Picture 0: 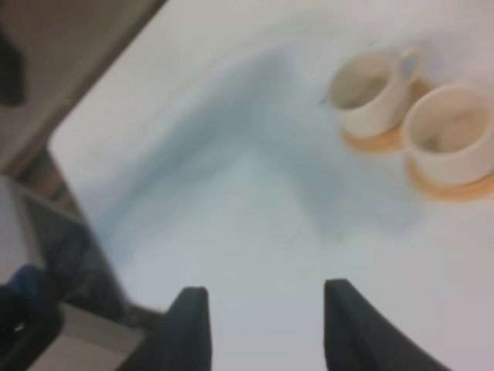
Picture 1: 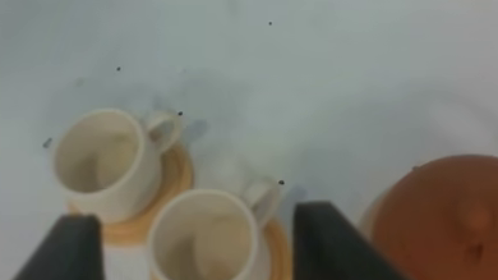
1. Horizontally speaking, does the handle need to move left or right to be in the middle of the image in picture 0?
Left
